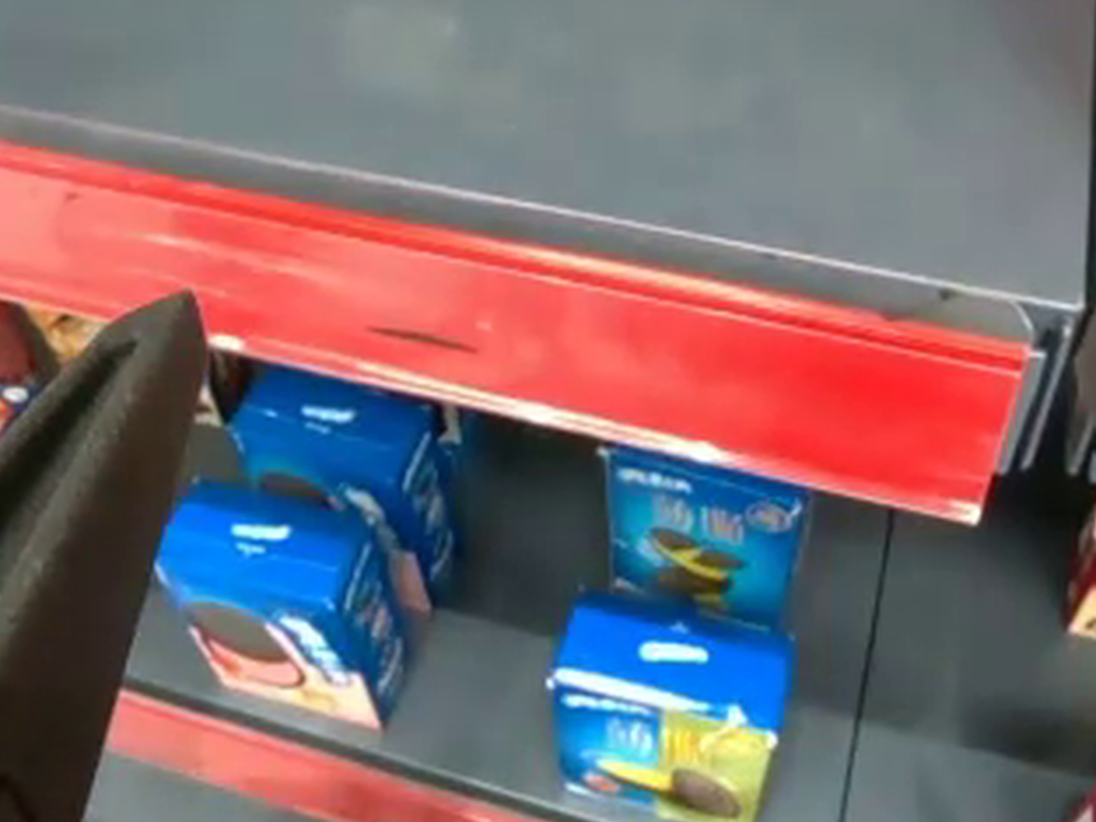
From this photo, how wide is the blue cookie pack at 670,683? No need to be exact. 10cm
